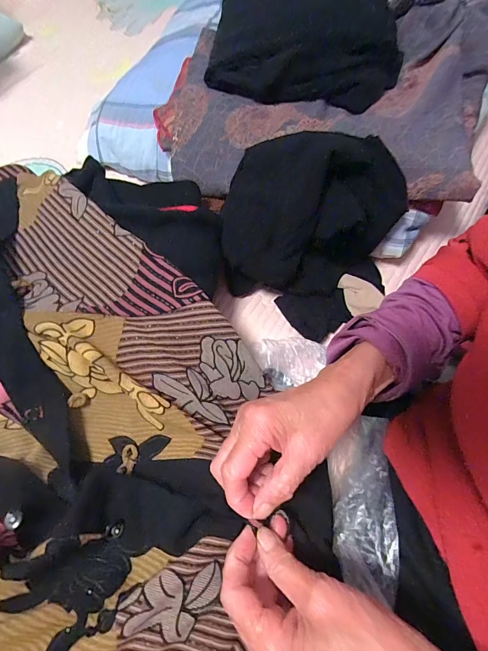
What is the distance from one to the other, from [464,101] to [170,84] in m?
0.36

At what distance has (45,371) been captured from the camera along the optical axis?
291mm

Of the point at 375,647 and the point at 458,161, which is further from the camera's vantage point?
the point at 458,161

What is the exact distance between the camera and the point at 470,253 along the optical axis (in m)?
0.31

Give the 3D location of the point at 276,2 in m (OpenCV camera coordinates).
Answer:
(0.041, -0.427, 0.460)

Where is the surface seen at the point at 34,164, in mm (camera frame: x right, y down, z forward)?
(-326, -248, 514)

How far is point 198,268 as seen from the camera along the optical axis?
39.1 centimetres

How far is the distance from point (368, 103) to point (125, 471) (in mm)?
487

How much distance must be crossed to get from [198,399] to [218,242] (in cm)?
17.9

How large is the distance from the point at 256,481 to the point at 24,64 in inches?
32.10

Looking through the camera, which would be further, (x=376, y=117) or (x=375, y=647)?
(x=376, y=117)

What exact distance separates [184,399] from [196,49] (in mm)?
469

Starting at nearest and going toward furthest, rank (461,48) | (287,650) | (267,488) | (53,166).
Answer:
(287,650) → (267,488) → (461,48) → (53,166)

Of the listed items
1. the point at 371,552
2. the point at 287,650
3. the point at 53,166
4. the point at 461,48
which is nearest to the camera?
the point at 287,650

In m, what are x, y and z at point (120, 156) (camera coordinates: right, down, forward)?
(-0.177, -0.239, 0.478)

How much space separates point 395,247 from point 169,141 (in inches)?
12.24

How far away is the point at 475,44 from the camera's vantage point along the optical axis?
406 millimetres

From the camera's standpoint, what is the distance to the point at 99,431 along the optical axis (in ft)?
0.98

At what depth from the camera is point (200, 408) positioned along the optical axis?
0.952ft

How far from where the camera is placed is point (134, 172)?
19.21 inches

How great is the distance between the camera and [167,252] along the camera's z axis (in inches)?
14.90

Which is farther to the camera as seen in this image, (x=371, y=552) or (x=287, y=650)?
(x=371, y=552)

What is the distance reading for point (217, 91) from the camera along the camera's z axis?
0.42 m
